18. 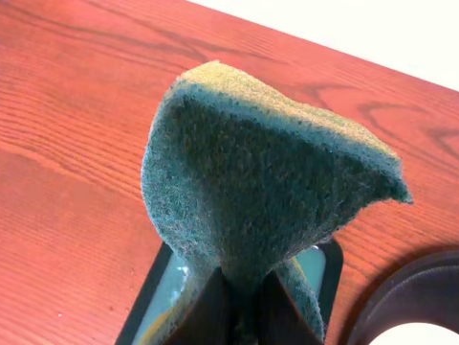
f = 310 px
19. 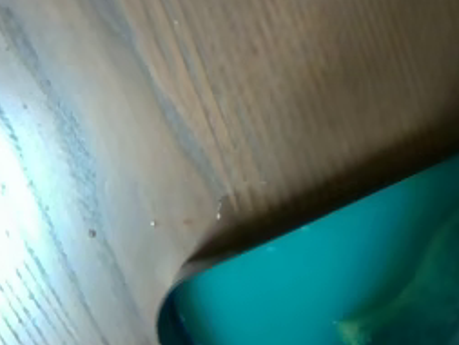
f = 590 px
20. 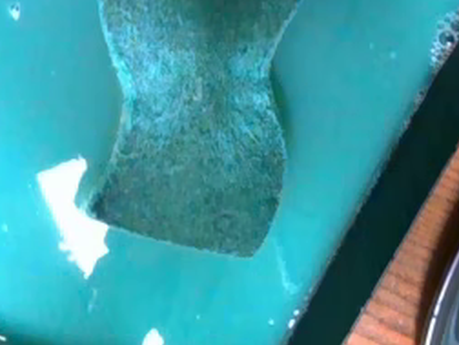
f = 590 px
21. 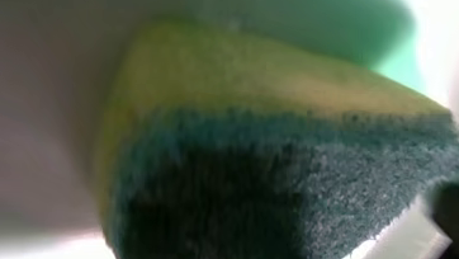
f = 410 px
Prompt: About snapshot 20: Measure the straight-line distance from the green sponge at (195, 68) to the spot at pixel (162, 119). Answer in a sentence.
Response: The 3D distance between the green sponge at (195, 68) and the spot at pixel (162, 119) comes to 0.021 meters.

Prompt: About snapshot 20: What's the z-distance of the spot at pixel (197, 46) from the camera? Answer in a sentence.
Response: The scene depth at the spot at pixel (197, 46) is 0.205 meters.

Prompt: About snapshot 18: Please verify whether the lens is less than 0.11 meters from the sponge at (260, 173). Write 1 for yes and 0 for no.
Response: 1

